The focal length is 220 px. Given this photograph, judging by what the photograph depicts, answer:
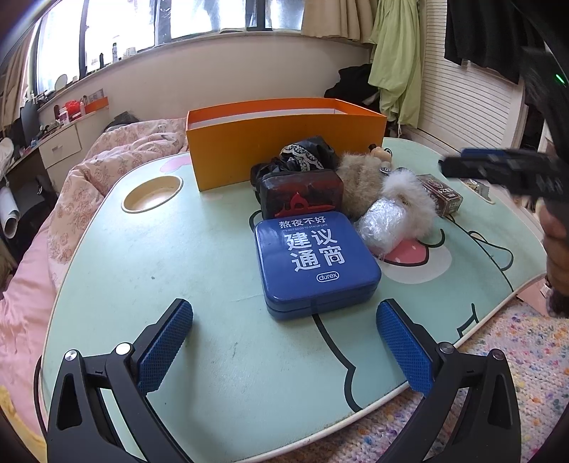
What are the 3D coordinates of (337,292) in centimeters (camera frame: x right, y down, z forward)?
(2.7, 2.7, 10.4)

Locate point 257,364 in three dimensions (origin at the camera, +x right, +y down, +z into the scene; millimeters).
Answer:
(-13, 61, 94)

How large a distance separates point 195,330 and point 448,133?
1.22 meters

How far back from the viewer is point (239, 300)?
12.2cm

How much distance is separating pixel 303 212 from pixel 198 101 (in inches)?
55.58

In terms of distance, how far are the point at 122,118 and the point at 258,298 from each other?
151.9 cm

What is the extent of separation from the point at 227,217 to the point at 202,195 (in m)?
0.05

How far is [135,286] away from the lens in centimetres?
12.4

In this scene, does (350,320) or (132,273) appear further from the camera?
(132,273)

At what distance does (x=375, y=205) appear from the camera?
15.0 cm

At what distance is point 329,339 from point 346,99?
1.44m

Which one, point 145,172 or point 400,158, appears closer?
point 145,172

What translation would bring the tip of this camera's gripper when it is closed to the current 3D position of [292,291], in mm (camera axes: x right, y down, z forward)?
(5, -10, -28)

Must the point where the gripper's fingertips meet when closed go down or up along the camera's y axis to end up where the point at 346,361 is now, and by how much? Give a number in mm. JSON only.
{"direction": "down", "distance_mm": 26}

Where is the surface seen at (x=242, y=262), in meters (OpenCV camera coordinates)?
(-0.028, 0.016, 0.143)

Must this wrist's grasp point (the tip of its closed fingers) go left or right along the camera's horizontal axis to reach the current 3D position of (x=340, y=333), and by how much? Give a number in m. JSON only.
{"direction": "right", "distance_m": 0.030}

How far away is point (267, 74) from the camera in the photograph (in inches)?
44.09

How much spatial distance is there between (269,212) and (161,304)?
9.5 cm

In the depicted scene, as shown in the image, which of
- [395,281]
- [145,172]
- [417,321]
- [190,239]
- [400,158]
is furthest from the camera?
[400,158]

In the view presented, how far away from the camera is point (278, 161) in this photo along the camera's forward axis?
19.4cm

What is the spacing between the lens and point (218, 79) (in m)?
1.06

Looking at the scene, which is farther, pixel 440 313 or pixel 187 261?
pixel 187 261

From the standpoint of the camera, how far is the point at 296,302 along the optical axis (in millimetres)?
102

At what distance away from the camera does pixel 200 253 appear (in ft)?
0.49

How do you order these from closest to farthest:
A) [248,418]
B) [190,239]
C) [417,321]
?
[248,418] < [417,321] < [190,239]

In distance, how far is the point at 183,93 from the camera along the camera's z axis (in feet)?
3.48

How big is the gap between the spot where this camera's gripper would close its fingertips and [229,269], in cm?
3.9
